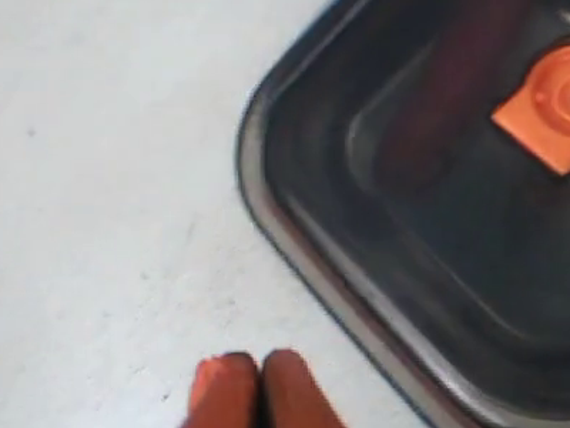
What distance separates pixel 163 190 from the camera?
323mm

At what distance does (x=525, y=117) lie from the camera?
19.7cm

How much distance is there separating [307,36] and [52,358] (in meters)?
0.204

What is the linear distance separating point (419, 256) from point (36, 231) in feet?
0.620

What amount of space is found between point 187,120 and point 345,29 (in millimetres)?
112

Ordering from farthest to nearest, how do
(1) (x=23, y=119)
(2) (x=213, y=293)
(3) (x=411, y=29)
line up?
1. (1) (x=23, y=119)
2. (2) (x=213, y=293)
3. (3) (x=411, y=29)

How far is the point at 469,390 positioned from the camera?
20.6cm

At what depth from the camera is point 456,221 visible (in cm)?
27.7

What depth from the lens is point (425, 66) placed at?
0.268 m

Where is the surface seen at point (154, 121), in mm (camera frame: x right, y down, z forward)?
(-61, -43, 327)

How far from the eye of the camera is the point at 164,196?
0.322 m

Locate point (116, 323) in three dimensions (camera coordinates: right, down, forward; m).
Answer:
(-0.079, 0.051, 0.325)

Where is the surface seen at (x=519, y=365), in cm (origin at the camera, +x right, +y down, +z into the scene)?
(8.4, 5.5, 25.8)

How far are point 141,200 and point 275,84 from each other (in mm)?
122

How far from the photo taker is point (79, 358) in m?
0.330

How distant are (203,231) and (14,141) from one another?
0.118m

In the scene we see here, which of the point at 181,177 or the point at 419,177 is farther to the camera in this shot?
the point at 181,177

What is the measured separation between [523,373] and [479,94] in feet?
0.337

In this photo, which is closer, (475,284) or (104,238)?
(475,284)

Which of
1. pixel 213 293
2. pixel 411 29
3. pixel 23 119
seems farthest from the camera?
pixel 23 119

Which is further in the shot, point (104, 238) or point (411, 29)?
point (104, 238)

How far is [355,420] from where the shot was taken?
0.929 ft

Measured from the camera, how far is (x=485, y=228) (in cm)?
27.3
